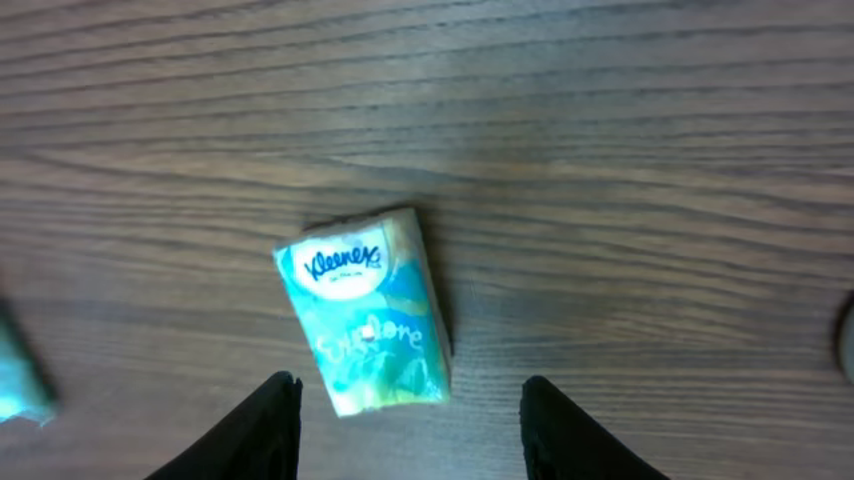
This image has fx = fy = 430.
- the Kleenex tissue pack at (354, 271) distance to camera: 15.4 centimeters.
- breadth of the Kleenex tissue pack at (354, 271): 5.1 centimeters.
